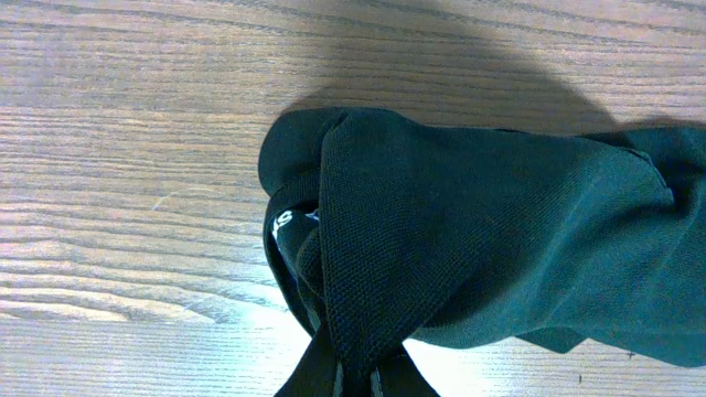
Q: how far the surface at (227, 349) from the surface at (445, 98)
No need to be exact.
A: 22 cm
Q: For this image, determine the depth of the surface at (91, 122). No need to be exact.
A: 23 cm
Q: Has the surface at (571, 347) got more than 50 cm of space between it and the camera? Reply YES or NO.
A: NO
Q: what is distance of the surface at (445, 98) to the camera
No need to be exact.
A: 23 cm
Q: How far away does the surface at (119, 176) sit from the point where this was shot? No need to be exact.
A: 23 cm
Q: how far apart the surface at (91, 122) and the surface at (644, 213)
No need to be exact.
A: 35 cm
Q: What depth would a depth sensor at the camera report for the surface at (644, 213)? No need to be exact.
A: 21 cm
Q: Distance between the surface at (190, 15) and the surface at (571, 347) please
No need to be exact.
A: 33 cm
